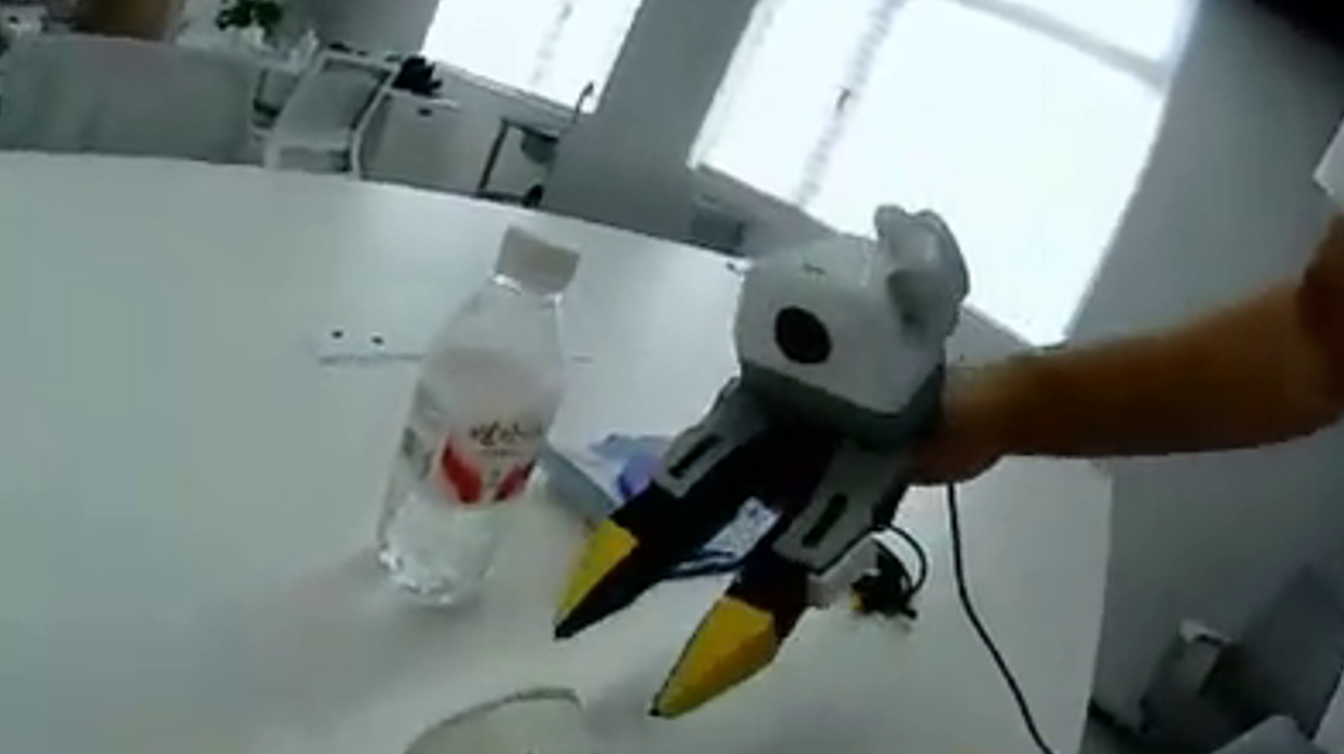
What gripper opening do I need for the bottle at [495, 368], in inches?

2.3 inches or so.

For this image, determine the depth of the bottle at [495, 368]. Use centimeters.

The bottle at [495, 368] sits about 27.9 centimeters away.

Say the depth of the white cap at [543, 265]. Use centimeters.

The white cap at [543, 265] sits about 26.9 centimeters away.

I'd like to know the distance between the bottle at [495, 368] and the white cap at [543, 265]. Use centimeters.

Just about 4.4 centimeters.

